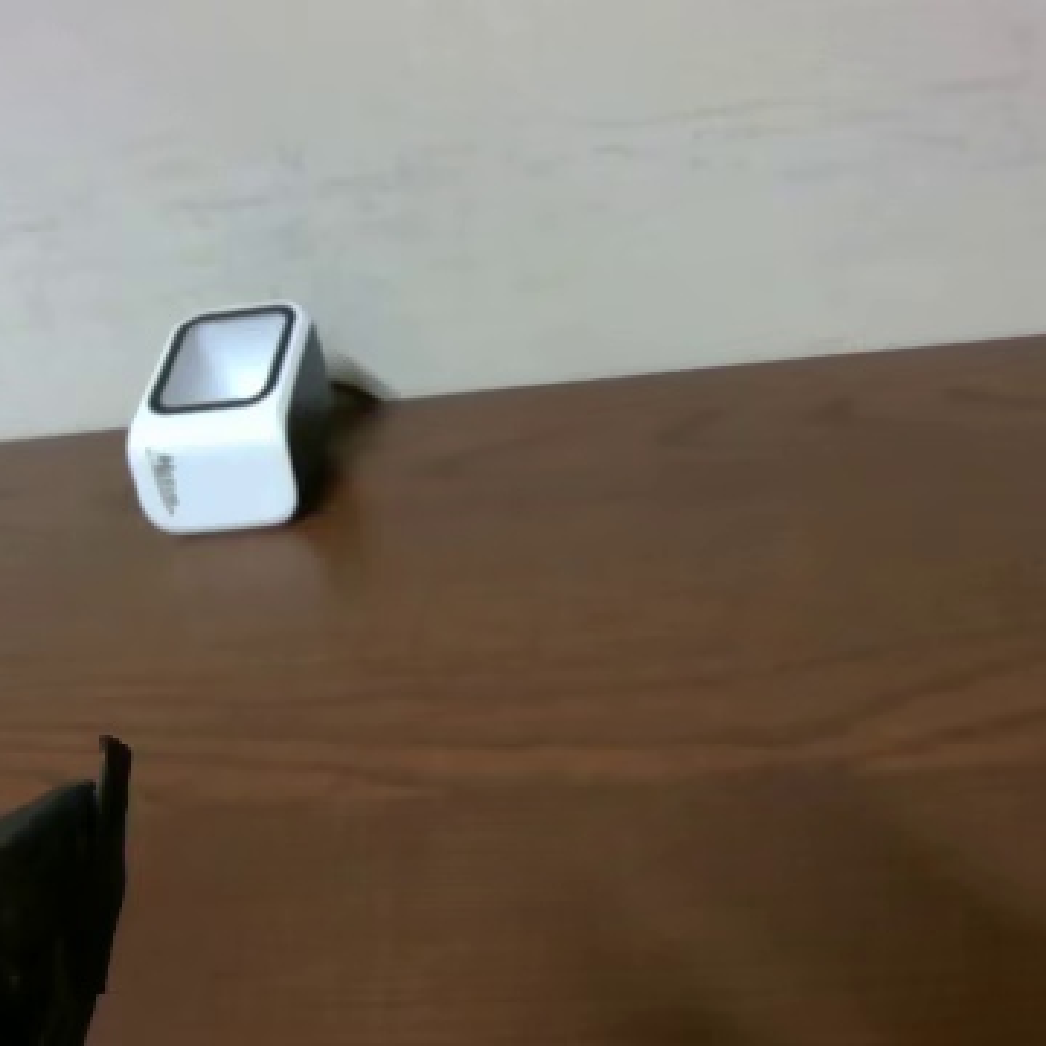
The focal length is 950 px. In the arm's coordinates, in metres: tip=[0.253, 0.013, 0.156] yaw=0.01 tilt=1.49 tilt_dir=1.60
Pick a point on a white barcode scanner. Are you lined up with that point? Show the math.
White barcode scanner: at (228, 434)
Spot straight below the gripper: below the image
Offset right in the image ≈ -0.196 m
Offset up in the image ≈ 0.367 m
Image right, in the arm's axes = (cos(yaw), sin(yaw)) = (cos(0.01), sin(0.01)) = (1.000, 0.010)
Image up, in the arm's axes = (-sin(yaw), cos(yaw)) = (-0.010, 1.000)
Move = offset right * image right + offset up * image up = -0.196 * (1.000, 0.010) + 0.367 * (-0.010, 1.000) = (-0.200, 0.365) m
Target = tip + move = (0.253, 0.013) + (-0.200, 0.365) = (0.053, 0.378) m
Length of the move = sqrt((-0.200)^2 + 0.365^2) = 0.416 m
Lined up (within 0.02 m)? 0.416 >= 0.02, so no
